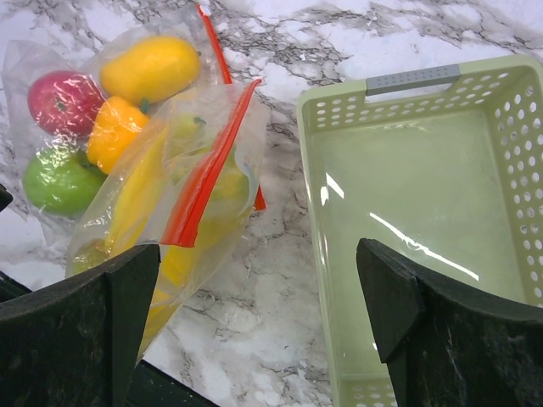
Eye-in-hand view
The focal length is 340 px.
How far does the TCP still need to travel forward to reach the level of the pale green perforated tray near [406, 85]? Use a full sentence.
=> Looking down the gripper's axis, the fingertips are behind the pale green perforated tray near [406, 85] by 18.6 cm.
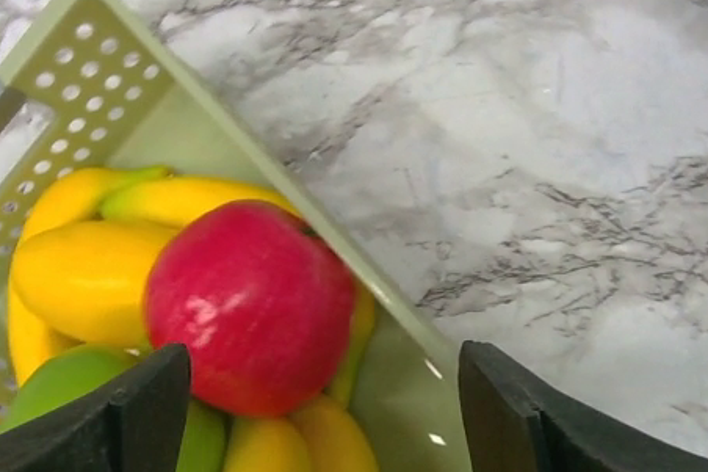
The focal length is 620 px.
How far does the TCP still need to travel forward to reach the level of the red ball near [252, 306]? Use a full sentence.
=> Looking down the gripper's axis, the fingertips are behind the red ball near [252, 306] by 4.6 cm.
